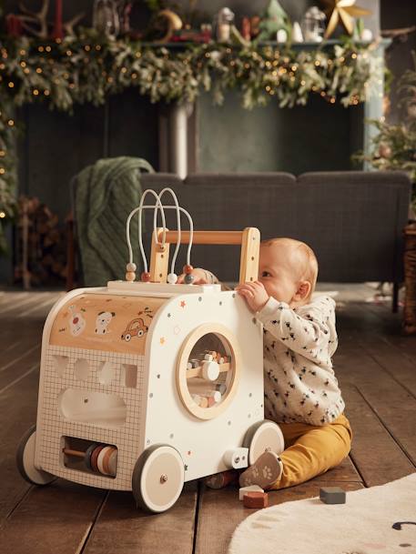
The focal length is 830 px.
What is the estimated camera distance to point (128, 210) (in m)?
4.38

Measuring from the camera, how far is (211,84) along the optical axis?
24.7 ft

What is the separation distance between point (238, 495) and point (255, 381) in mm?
246

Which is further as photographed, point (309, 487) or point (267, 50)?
point (267, 50)

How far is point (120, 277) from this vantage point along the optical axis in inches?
172

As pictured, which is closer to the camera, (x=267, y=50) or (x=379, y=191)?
(x=379, y=191)

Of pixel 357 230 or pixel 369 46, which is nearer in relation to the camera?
pixel 357 230

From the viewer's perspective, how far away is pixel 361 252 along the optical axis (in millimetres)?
4180

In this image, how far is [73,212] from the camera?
4.66 m

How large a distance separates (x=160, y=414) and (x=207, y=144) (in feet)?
21.7

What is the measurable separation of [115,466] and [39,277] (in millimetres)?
6034

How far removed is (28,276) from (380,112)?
134 inches

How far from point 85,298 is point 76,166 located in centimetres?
648

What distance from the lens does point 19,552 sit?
4.45ft

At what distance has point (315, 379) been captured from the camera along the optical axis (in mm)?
1876

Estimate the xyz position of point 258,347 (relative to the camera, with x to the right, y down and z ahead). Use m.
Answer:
(0.11, 0.15, 1.80)

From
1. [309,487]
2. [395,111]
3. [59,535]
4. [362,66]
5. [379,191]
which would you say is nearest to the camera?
[59,535]

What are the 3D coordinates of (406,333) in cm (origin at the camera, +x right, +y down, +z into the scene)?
(96, 27, 403)

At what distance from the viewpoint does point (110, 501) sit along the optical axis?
1635 mm

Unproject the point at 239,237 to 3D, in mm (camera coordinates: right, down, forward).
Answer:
(67, -83, 1752)

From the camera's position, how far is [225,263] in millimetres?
4238

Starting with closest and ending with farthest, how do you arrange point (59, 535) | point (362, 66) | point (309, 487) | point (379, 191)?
point (59, 535), point (309, 487), point (379, 191), point (362, 66)

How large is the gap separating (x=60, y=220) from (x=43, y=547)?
6726 millimetres
